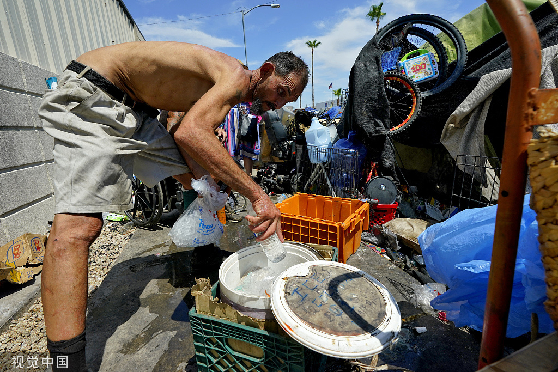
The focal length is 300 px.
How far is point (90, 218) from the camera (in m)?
0.845
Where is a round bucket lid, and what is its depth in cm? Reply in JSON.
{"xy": [335, 309], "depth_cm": 64.9}
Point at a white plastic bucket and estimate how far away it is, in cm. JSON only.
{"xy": [243, 266], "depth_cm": 96.6}
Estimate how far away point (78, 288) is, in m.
0.786
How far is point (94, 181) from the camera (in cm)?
84.3
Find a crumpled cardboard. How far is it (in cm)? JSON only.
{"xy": [228, 310], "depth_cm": 69.2}
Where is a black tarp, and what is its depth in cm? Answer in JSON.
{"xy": [369, 109], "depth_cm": 191.8}
